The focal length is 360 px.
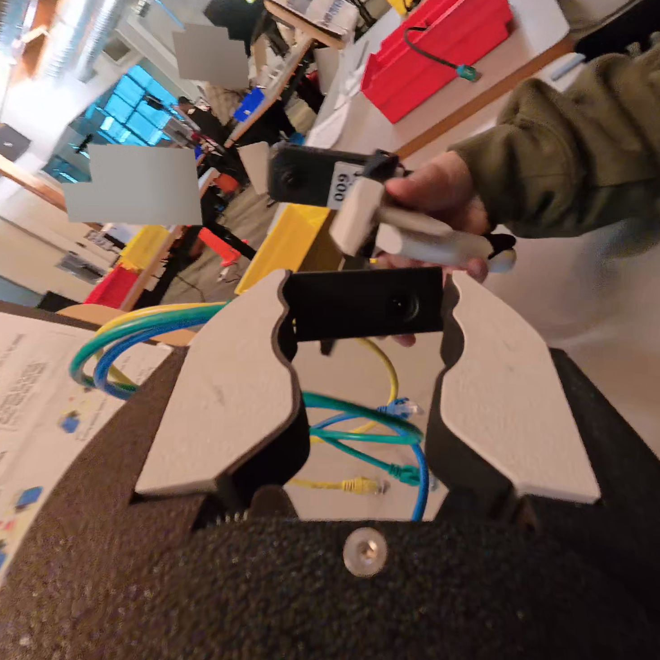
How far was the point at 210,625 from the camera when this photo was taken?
47 mm

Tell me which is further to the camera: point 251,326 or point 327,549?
point 251,326

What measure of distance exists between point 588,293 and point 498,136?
16.4 cm

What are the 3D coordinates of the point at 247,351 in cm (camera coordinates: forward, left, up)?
(9.2, 1.9, -0.5)

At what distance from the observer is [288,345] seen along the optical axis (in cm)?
10.7

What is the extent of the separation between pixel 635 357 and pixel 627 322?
31 millimetres

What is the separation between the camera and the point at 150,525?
61 millimetres

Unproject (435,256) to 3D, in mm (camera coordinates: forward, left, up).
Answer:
(227, -70, 49)

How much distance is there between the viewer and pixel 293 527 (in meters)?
0.055

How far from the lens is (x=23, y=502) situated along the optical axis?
0.439m

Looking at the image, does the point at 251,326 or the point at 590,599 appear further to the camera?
the point at 251,326

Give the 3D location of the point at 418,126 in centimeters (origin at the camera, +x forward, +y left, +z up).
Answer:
(66.9, -17.7, 40.5)

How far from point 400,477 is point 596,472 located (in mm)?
284

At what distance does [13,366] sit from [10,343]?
0.035 metres

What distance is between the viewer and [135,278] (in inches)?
75.32

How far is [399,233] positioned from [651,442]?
21.7 cm

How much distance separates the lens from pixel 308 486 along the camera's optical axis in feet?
1.367

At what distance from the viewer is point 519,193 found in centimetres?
24.5

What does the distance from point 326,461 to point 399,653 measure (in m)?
0.413

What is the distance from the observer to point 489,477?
63 millimetres
